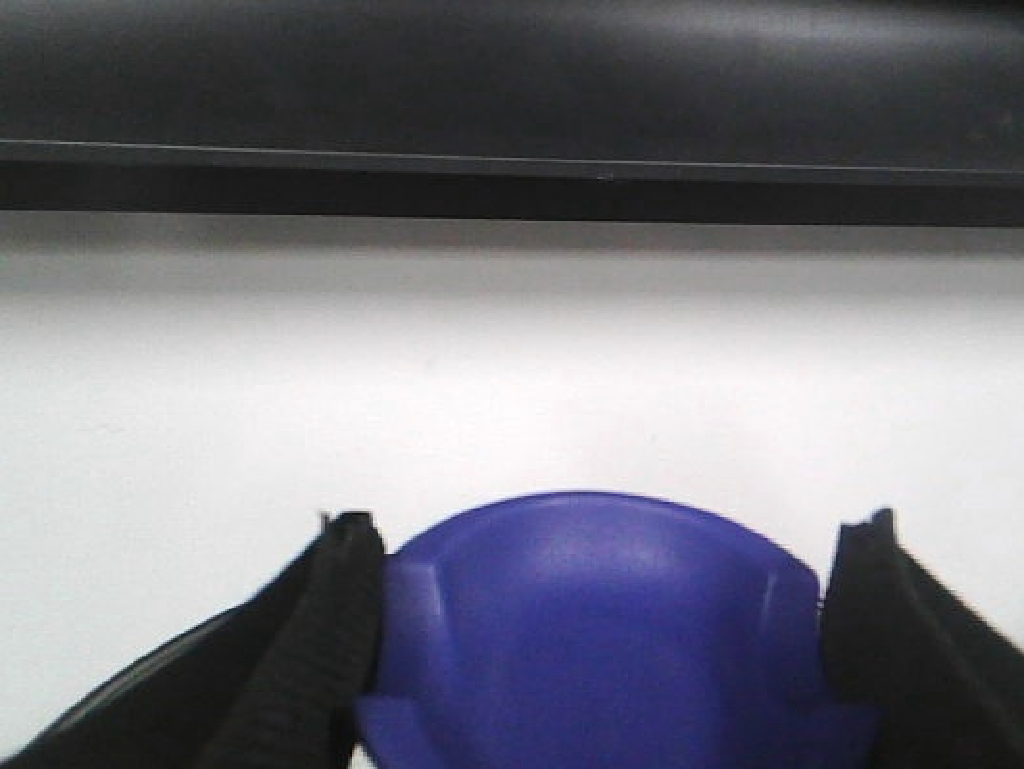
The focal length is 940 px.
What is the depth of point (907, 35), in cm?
37.6
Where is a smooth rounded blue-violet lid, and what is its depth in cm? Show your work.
Pixel: (598, 652)
Edge pixels: (381, 653), (819, 653)
Size in the image = 819 - 381 = 438 px
Actual size ≈ 5.1 cm
Depth = focal length * actual size / size in the image = 940 * 5.1 / 438 = 10.9 cm
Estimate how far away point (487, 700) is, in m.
0.111
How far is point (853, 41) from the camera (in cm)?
37.0
